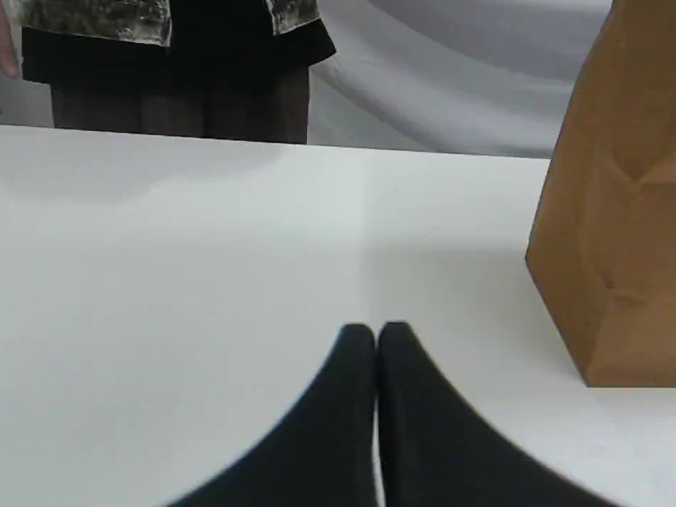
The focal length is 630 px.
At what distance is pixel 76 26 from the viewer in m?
0.629

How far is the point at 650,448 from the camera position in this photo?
340mm

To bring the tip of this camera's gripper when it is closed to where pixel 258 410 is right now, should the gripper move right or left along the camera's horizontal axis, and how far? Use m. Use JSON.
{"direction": "left", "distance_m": 0.050}

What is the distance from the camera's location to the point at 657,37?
0.297 metres

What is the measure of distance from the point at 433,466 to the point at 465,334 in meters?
0.355

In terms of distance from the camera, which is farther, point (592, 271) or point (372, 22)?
point (372, 22)

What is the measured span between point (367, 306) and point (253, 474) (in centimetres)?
36.8

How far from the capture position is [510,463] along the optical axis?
0.230ft

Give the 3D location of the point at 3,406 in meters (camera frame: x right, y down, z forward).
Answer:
(-0.173, 0.079, 0.345)

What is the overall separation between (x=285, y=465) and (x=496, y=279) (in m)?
0.423

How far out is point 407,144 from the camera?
1348mm

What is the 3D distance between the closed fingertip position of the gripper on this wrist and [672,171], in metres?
0.247

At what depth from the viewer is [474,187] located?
0.612 metres

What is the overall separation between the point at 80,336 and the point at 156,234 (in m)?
0.126

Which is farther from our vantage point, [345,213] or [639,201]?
[345,213]

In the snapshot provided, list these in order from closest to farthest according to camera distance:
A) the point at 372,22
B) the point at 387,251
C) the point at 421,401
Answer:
the point at 421,401 < the point at 387,251 < the point at 372,22

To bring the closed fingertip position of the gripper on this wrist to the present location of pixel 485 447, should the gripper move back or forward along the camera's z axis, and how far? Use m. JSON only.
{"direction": "back", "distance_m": 0.048}

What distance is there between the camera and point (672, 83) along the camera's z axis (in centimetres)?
29.0

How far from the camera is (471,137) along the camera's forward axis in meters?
1.318

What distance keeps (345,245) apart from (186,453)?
0.736ft

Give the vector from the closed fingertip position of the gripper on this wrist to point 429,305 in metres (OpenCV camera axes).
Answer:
(0.056, 0.014, 0.318)

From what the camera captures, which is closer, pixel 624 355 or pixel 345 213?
pixel 624 355

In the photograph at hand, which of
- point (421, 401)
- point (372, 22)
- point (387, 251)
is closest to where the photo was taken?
point (421, 401)

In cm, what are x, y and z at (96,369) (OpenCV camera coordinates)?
(-13.6, 6.5, 37.2)

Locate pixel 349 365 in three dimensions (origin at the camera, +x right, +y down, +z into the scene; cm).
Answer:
(0.2, 1.7, 9.9)

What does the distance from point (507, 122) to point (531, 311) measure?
921 millimetres

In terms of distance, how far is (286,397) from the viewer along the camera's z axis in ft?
1.178
